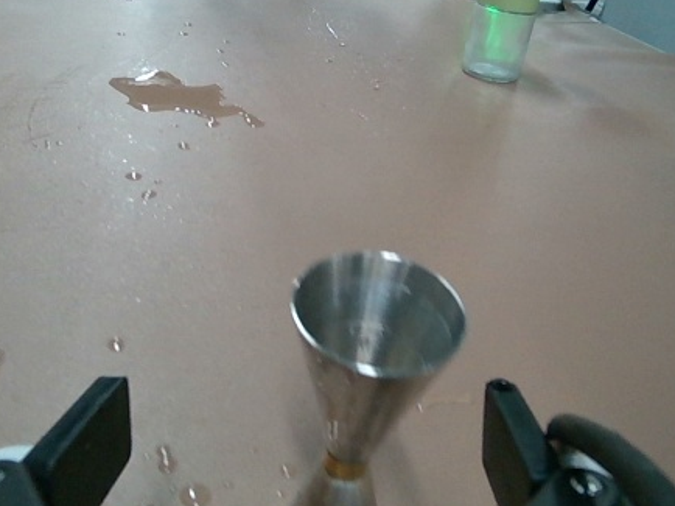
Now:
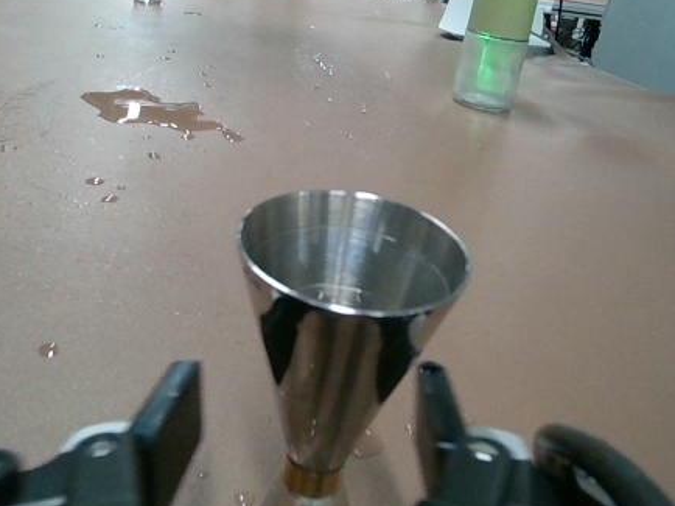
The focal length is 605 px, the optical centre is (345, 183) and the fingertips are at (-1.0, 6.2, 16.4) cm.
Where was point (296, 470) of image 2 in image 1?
[334, 461]
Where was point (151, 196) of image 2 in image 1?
[185, 190]
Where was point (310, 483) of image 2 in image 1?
[344, 470]
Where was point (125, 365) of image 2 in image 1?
[181, 356]
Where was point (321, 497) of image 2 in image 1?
[353, 480]
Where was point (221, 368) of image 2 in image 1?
[261, 356]
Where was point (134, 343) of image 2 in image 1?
[186, 336]
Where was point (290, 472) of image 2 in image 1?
[329, 462]
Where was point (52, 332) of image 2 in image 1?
[116, 327]
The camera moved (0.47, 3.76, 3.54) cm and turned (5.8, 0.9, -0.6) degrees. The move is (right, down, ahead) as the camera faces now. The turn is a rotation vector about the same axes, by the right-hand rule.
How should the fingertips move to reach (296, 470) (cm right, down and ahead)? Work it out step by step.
Same point in image 1: (334, 461)
Lens distortion: small
Without the rotation = (334, 461) rotated by (-5.8, -0.9, 0.6) degrees = (320, 539)
Shift in y = 539 - 470 = 69 px
Pixels from centre = 539 - 183 = 356 px
Depth = (focal length * move down - pixels from centre * move ahead) / shift = (605 * 3.76 - 356 * 3.54) / 69 = (2274.8 - 1260.24) / 69 = 1014.56 / 69 = 14.7 cm
Right of the camera = (x - centre x) * depth / focal length = (296 - 345) * 14.7 / 605 = -1.2 cm
Down from the camera = (y - centre y) * depth / focal length = (470 - 183) * 14.7 / 605 = 7.0 cm
Offset = (right, down, depth) - fingertips = (-1.2, 7.0, 14.7) - (-1.0, 6.2, 16.4) = (-0.2, 0.8, -1.7) cm
Would the fingertips close on that exact spot? yes
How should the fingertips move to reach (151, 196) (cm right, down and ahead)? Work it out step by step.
Same point in image 1: (185, 190)
Lens distortion: small
Without the rotation = (185, 190) rotated by (-5.8, -0.9, 0.6) degrees = (173, 250)
Shift in y = 250 - 196 = 54 px
Pixels from centre = 250 - 183 = 67 px
Depth = (focal length * move down - pixels from centre * move ahead) / shift = (605 * 3.76 - 67 * 3.54) / 54 = (2274.8 - 237.18) / 54 = 2037.62 / 54 = 37.7 cm
Right of the camera = (x - centre x) * depth / focal length = (151 - 345) * 37.7 / 605 = -12.1 cm
Down from the camera = (y - centre y) * depth / focal length = (196 - 183) * 37.7 / 605 = 0.8 cm
Offset = (right, down, depth) - fingertips = (-12.1, 0.8, 37.7) - (-1.0, 6.2, 16.4) = (-11.1, -5.4, 21.3) cm
Would the fingertips close on that exact spot? no
